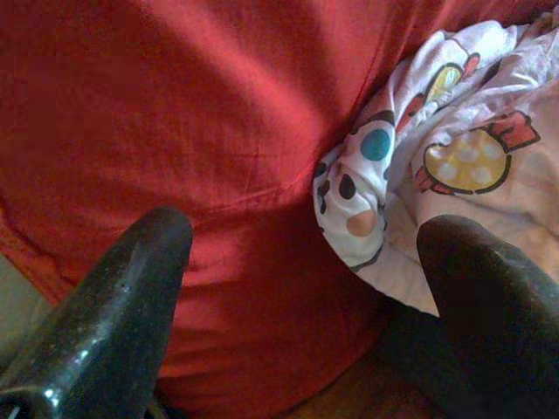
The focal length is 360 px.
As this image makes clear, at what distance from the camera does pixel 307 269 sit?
284 mm

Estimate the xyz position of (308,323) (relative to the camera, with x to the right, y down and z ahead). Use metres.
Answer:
(0.029, 0.111, 0.332)

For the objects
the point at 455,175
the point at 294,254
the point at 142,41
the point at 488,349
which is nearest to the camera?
the point at 488,349

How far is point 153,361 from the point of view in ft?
0.24

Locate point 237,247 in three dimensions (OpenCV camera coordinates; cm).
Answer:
(-2.5, 2.6, 21.8)

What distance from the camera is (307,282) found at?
29.4cm

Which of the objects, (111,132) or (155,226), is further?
(111,132)

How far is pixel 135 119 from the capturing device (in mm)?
120

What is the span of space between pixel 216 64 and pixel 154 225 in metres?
0.06

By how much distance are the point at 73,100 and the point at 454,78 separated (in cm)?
23.9

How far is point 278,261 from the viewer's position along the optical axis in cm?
25.4

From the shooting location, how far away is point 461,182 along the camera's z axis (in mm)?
206

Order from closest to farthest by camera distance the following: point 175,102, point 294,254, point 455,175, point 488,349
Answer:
1. point 488,349
2. point 175,102
3. point 455,175
4. point 294,254

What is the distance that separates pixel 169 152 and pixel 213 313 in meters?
0.15

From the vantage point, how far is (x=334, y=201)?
22.4cm

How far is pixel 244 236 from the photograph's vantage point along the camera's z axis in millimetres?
215

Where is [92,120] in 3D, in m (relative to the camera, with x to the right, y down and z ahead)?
(-0.060, -0.028, 0.113)

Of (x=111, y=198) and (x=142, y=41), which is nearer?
(x=142, y=41)

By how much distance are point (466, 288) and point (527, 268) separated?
0.042 ft

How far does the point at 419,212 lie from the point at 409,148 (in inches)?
2.02

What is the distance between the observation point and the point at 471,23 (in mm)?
279

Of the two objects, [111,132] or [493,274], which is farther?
[111,132]

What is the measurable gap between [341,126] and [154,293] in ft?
0.60
